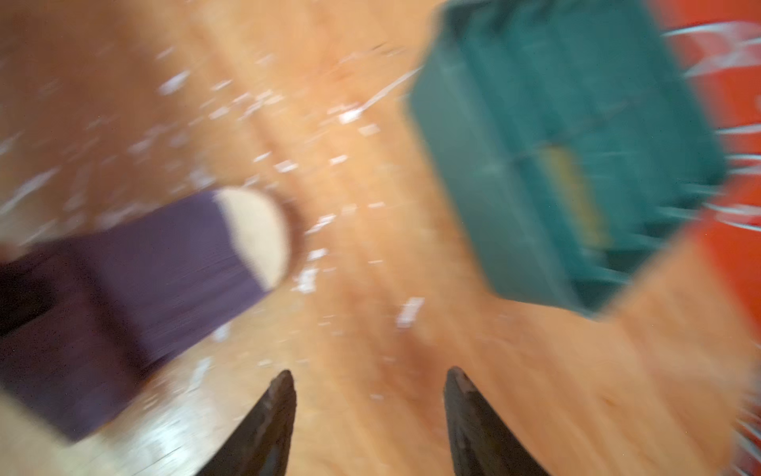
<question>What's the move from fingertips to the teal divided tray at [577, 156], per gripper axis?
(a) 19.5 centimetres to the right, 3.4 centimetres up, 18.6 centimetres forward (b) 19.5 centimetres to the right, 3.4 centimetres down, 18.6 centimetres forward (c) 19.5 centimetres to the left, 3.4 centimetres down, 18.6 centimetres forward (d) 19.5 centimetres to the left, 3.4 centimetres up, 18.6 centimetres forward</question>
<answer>a</answer>
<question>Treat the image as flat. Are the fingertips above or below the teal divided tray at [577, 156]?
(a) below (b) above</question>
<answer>a</answer>
